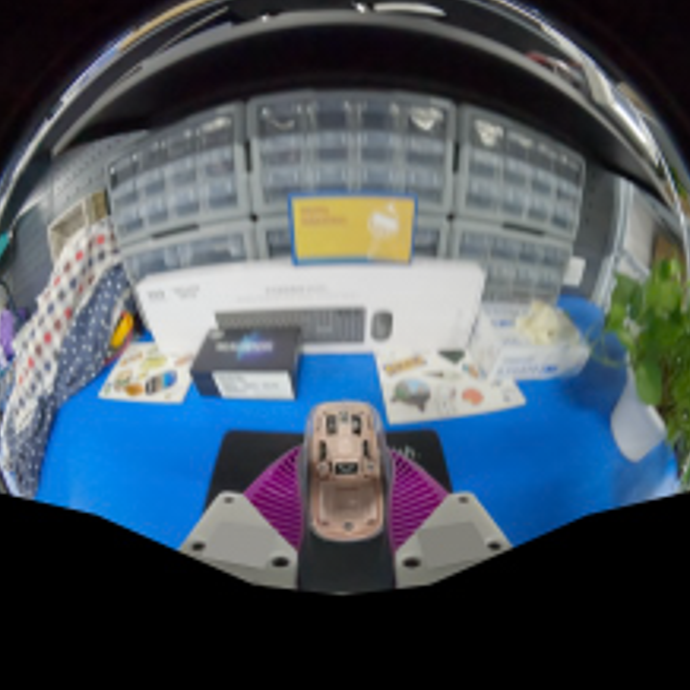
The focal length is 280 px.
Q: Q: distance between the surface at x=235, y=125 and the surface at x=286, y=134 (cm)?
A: 7.7
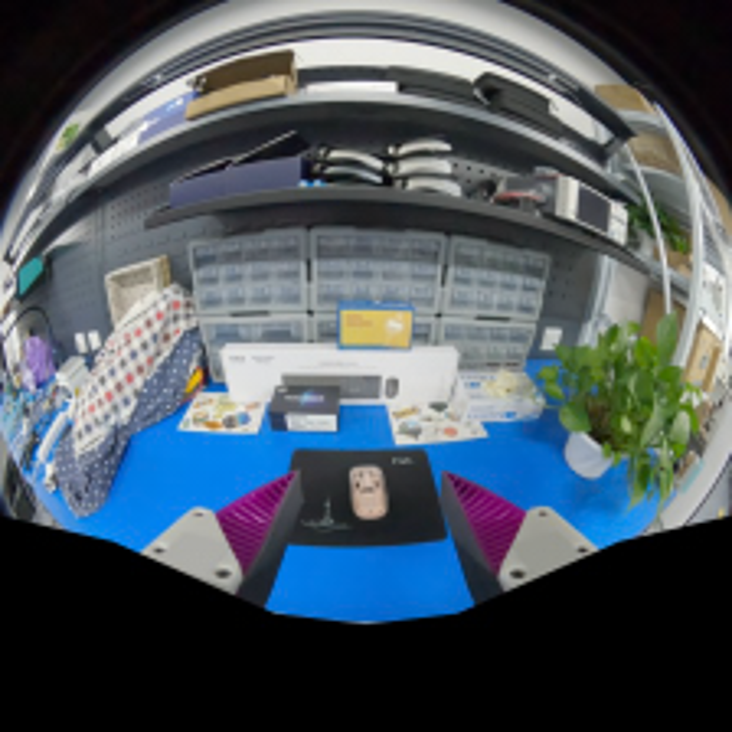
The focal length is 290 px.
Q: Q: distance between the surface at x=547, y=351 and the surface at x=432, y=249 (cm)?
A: 63.2
